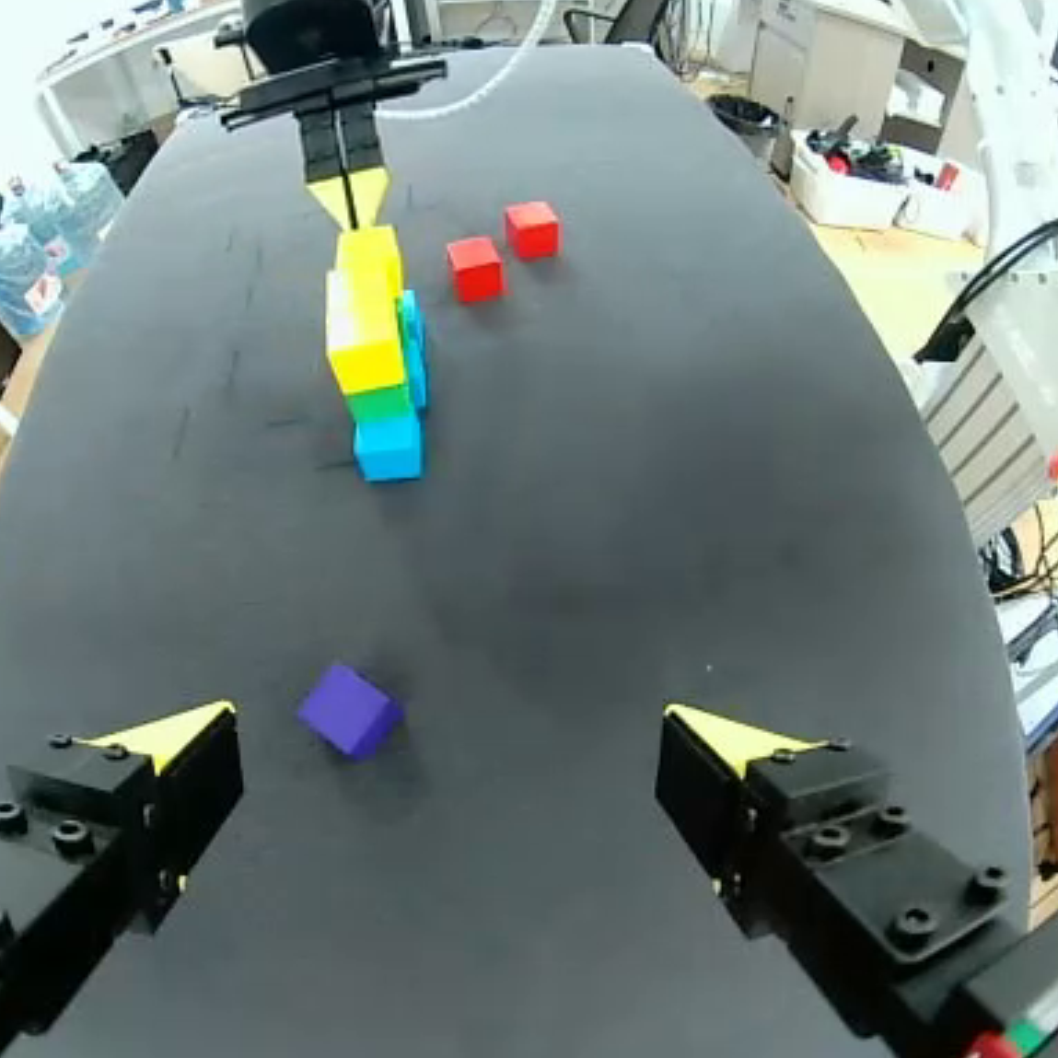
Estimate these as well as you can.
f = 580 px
(1) First claim: the red cube seen at x=479, y=274 is closer to the camera than the purple cube seen at x=349, y=711. Second claim: the purple cube seen at x=349, y=711 is closer to the camera than the red cube seen at x=479, y=274. Which should be rejected, the first claim or the second claim?
Solution: the first claim
(2) If someone accidentally deleted half the image and the yellow cube seen at x=360, y=316 survived, which half went, right or left?
Solution: right
(3) If you push the yellow cube seen at x=360, y=316 toward the centre of the photo, on which side of it are you, right or left?
Solution: left
(4) Which of the purple cube seen at x=349, y=711 or the blue cube seen at x=385, y=446 would a wiper moving downward from the image's top border reach sooner?
Solution: the blue cube
(5) Trimming the picture strip by strip from its bottom, does the purple cube seen at x=349, y=711 survive longer than the red cube seen at x=479, y=274?
Solution: no
(6) If an object sitting exactly at the photo's centre swapped places with the purple cube seen at x=349, y=711, which way would the purple cube seen at x=349, y=711 move, left or right?
Solution: right
